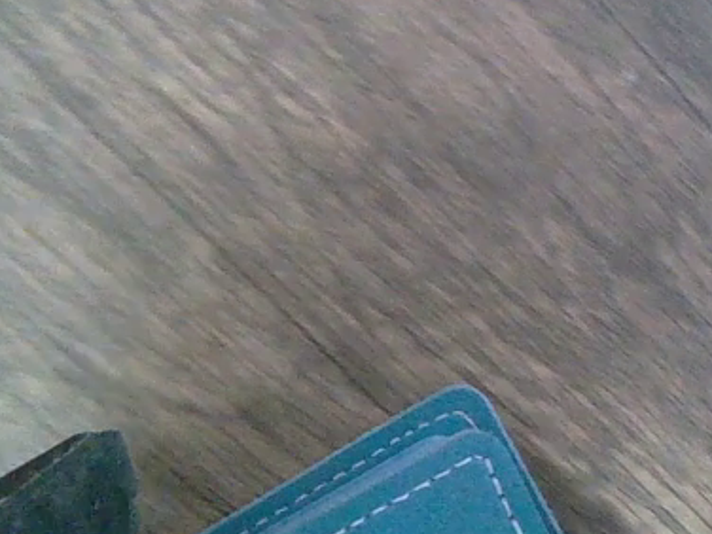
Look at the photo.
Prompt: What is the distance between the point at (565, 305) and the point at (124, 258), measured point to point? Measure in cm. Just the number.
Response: 6.6

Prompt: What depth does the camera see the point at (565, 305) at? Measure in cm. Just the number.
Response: 11.5

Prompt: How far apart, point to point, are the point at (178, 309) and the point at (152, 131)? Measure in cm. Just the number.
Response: 2.6

